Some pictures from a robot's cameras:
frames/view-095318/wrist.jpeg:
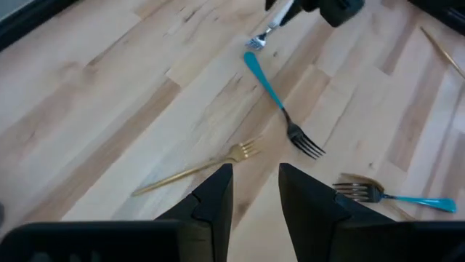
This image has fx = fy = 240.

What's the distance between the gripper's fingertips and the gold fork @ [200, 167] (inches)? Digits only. 8.5
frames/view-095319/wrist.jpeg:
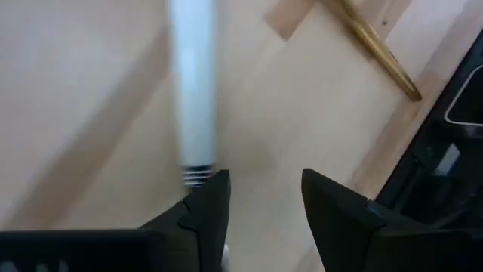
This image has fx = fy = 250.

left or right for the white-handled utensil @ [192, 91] left
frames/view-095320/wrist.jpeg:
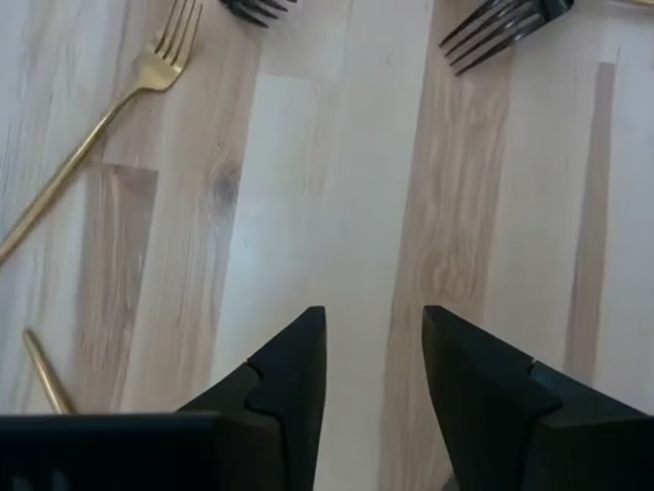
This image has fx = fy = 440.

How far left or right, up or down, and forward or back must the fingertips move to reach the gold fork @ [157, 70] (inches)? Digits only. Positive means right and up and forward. [-4.1, 2.6, 6.2]
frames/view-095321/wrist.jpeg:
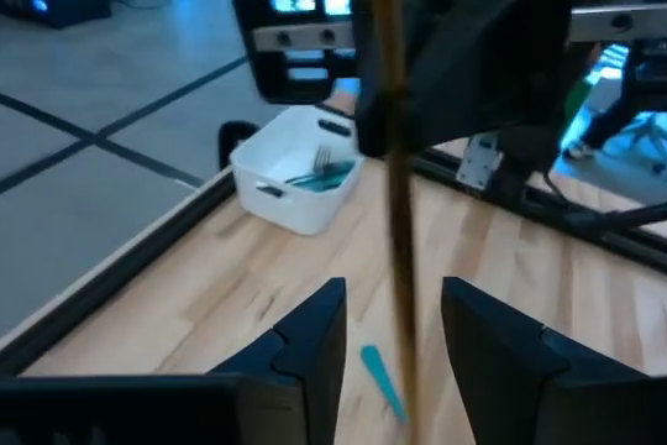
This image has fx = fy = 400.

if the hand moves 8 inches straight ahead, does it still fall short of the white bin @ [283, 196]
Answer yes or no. Yes.
